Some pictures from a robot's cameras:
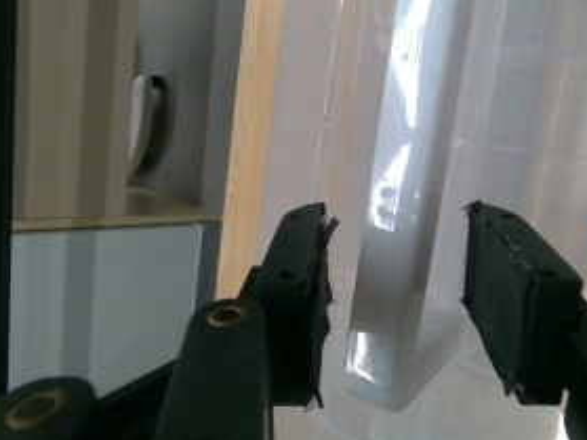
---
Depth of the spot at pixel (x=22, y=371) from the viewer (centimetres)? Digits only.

136

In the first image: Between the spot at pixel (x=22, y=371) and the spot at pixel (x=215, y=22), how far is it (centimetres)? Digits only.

123

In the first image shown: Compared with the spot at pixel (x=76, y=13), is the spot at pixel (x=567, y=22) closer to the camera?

yes

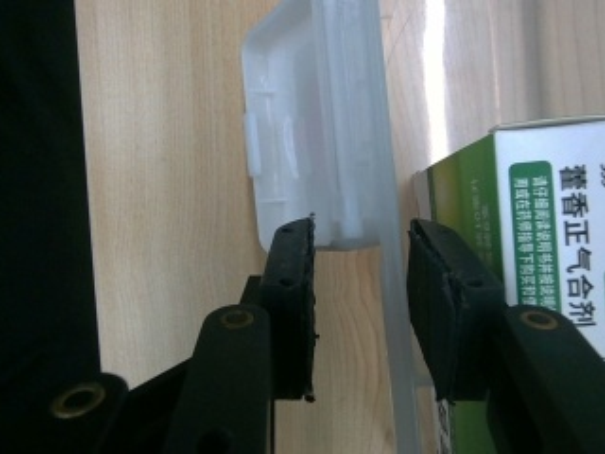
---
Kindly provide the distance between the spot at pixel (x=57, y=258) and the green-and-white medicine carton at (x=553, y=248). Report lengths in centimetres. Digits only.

25

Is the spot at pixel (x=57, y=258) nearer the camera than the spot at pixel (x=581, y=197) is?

no

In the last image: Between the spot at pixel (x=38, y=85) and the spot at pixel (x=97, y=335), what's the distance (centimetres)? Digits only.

15

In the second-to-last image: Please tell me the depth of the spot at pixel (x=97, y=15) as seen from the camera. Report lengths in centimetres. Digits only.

130

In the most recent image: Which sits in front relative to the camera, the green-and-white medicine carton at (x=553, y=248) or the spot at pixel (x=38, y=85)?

green-and-white medicine carton at (x=553, y=248)

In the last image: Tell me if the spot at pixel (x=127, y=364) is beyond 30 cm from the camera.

no

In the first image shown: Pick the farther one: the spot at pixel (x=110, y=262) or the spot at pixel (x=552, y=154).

spot at pixel (x=110, y=262)

